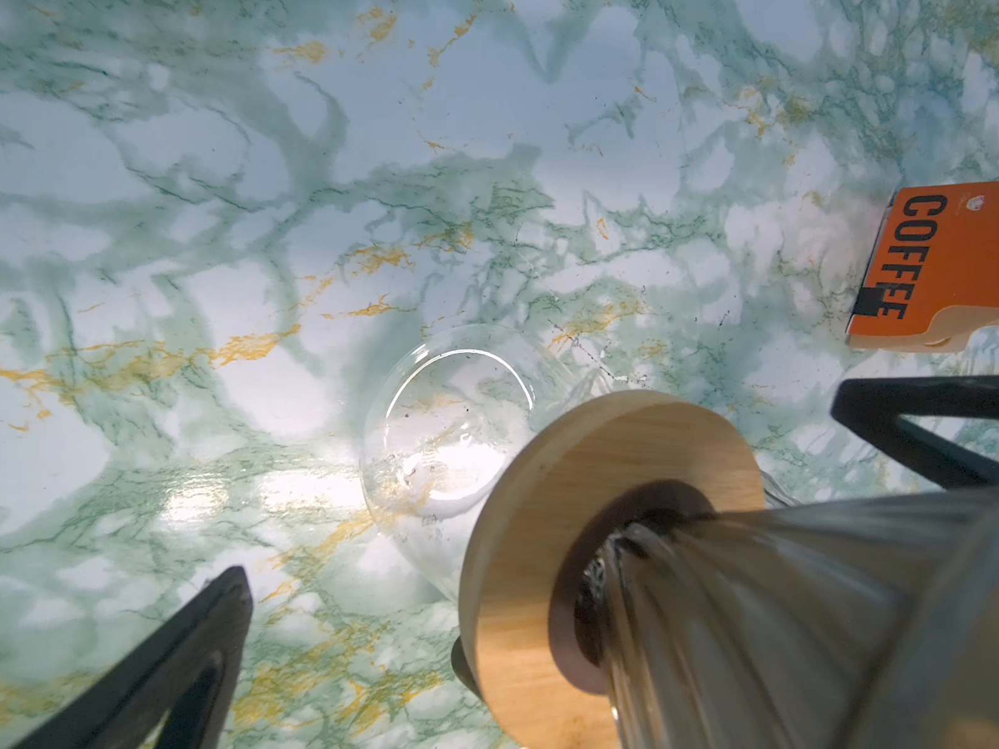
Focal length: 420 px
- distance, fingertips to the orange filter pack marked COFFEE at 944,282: 40.8 centimeters
